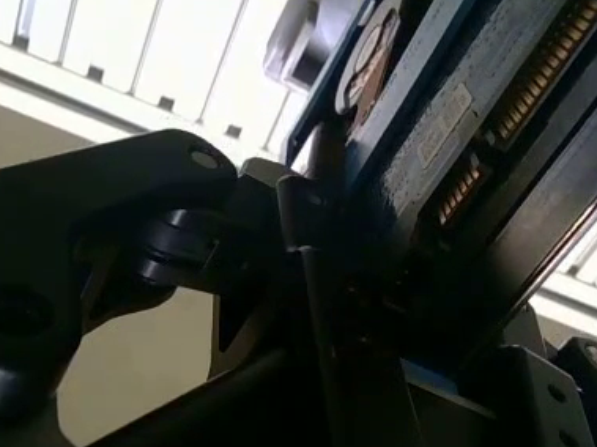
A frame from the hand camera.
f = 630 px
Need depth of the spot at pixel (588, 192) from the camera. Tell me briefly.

Estimated at 9.4 cm.

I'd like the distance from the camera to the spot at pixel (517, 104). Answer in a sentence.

The camera is 9.9 cm from the spot at pixel (517, 104).

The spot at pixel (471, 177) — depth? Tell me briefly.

10.4 cm or so.

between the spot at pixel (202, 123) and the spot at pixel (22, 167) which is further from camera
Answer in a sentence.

The more distant is the spot at pixel (202, 123).

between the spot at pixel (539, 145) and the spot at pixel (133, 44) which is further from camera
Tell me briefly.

Farther: the spot at pixel (133, 44)

